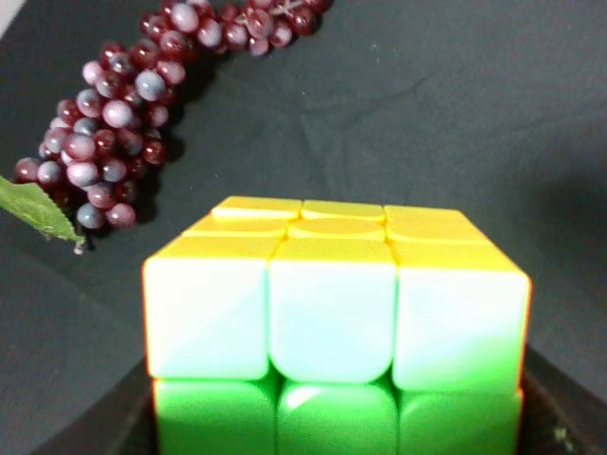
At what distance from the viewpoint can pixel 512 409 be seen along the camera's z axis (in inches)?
3.42

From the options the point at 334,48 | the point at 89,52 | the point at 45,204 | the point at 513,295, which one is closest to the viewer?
the point at 513,295

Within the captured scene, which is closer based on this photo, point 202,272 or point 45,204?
point 202,272

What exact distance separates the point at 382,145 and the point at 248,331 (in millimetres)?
323

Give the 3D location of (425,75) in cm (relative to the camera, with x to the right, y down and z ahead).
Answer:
(8.4, -10.2, 39.8)

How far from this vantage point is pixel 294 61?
1.370ft

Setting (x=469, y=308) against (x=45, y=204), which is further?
(x=45, y=204)

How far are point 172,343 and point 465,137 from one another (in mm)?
334

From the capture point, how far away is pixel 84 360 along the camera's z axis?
40.5 cm

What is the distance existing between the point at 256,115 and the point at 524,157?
0.184 meters

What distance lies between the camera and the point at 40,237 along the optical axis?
1.407 feet

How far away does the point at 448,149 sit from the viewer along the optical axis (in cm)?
38.7

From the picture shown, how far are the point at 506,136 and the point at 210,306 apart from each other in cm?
33.8

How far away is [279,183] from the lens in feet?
1.324

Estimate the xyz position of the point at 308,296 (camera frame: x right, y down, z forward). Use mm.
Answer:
(1, 11, 84)

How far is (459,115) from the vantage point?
0.390 meters

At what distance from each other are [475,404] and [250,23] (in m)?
0.351

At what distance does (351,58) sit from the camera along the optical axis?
410 mm

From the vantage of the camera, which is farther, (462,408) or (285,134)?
(285,134)

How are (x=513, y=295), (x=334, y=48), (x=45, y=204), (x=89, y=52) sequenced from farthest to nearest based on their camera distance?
1. (x=89, y=52)
2. (x=334, y=48)
3. (x=45, y=204)
4. (x=513, y=295)

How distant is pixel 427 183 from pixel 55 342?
0.282 m

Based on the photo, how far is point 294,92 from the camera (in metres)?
0.414

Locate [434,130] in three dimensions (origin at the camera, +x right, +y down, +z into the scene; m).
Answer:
(0.089, -0.063, 0.391)
